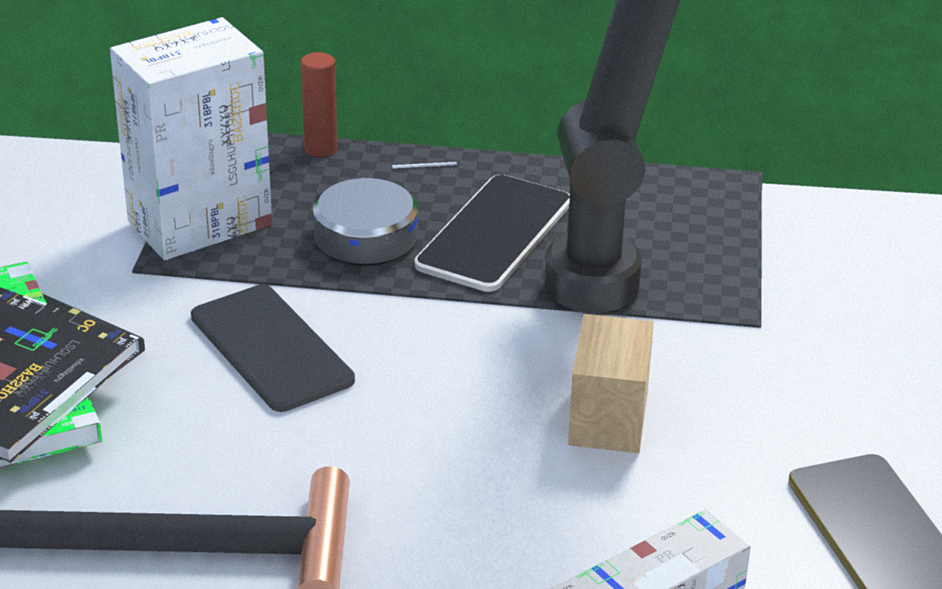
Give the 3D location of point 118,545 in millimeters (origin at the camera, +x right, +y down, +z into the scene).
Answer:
(-231, 165, 1260)

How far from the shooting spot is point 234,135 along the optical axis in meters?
1.522

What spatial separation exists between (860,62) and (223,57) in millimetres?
772

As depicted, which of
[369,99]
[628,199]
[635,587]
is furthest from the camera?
[369,99]

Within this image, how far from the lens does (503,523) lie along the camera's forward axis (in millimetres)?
1301

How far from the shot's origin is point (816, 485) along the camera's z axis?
1326 millimetres

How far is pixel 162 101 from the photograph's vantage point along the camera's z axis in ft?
4.812

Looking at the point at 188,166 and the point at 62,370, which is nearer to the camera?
the point at 62,370

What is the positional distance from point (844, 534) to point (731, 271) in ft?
1.047

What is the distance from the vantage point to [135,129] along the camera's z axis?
1.505 m

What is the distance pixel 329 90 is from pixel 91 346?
1.208 ft

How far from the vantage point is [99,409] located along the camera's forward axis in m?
1.393

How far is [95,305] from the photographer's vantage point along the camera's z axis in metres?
1.499

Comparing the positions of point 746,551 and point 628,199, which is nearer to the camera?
point 746,551

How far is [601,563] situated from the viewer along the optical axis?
121.6 centimetres

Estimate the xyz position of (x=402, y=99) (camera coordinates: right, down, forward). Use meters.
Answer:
(-0.073, -0.209, 2.053)

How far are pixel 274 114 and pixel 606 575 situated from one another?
993 mm

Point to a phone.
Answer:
[272,347]
